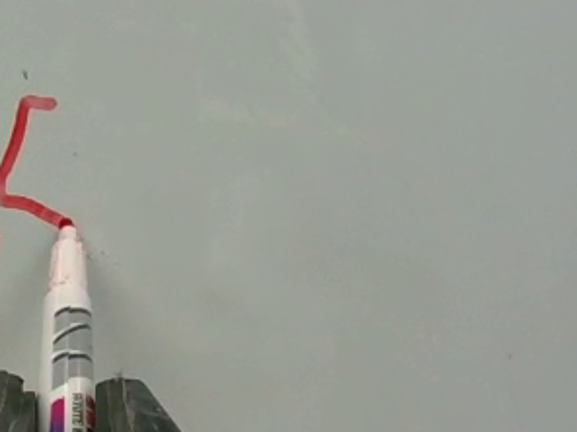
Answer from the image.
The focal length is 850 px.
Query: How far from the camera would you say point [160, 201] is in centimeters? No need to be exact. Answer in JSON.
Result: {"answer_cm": 20}
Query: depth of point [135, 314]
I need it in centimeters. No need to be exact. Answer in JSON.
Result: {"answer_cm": 21}
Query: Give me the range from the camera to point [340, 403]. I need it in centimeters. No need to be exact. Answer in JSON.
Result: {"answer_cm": 22}
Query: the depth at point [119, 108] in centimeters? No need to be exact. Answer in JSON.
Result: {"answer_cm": 20}
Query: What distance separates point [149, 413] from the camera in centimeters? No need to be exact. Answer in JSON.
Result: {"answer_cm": 12}
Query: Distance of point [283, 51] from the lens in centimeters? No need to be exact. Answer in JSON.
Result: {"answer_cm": 20}
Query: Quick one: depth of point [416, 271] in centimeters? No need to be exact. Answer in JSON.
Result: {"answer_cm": 22}
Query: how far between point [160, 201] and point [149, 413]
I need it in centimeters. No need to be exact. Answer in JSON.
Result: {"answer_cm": 9}
